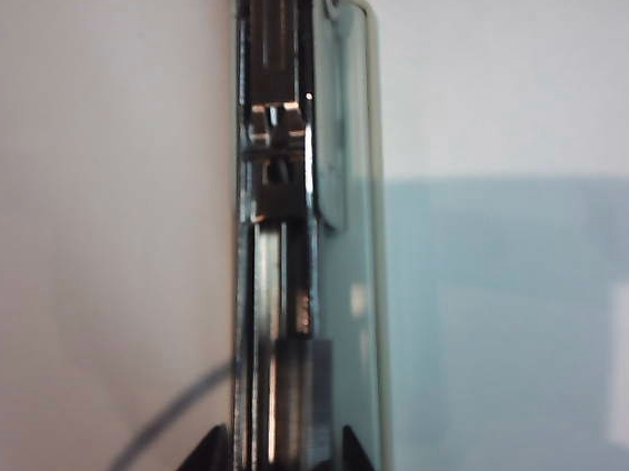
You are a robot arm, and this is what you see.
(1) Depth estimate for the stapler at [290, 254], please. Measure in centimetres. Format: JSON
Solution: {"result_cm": 10.0}
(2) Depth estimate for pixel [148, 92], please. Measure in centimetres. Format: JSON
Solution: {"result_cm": 14.0}
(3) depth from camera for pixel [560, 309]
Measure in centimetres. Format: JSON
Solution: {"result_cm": 11.2}
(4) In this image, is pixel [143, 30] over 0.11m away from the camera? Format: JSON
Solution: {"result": true}
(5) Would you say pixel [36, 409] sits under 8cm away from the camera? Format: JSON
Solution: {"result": false}
